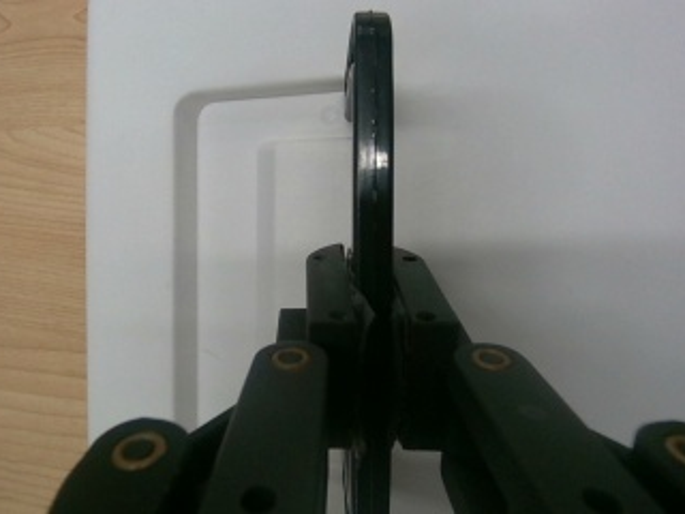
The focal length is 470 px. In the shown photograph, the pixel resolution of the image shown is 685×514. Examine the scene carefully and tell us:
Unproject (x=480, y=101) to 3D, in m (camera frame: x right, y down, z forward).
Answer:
(0.044, -0.050, 0.152)

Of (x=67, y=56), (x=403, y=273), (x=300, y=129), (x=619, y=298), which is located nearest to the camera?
(x=403, y=273)

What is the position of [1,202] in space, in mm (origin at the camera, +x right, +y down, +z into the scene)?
(-162, -26, 212)

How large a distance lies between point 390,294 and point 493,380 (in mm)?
25

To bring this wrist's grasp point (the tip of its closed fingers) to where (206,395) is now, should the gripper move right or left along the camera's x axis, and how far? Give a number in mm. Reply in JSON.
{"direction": "left", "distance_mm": 58}

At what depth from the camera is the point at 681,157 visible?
145mm

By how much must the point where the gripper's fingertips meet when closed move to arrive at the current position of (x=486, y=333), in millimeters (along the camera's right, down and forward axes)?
(44, 19, 44)

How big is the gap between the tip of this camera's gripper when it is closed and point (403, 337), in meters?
0.035

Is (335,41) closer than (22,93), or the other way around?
(335,41)

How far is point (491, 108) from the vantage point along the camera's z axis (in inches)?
5.93

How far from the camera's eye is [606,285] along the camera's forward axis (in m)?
0.142

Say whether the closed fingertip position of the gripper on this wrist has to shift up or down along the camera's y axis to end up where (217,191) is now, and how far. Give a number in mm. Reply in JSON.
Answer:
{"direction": "up", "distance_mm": 32}

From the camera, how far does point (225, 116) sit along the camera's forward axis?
0.176 meters

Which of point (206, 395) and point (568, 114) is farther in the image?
point (206, 395)

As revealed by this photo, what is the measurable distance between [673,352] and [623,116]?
0.225 feet

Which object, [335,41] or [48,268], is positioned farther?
[48,268]

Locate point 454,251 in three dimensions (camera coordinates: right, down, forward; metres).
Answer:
(0.038, -0.002, 0.158)

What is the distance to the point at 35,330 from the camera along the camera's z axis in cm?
21.0

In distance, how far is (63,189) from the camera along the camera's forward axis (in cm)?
20.3

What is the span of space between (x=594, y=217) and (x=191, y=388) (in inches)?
6.11

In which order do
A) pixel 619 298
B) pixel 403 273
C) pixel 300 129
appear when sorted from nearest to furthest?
pixel 403 273 → pixel 619 298 → pixel 300 129

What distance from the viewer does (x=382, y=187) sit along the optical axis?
84 mm

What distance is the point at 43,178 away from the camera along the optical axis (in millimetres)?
205

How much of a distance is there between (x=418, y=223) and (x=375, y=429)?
0.301 feet

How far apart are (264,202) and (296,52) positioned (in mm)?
55

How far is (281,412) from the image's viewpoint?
6.1cm

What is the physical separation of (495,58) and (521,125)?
2.3 centimetres
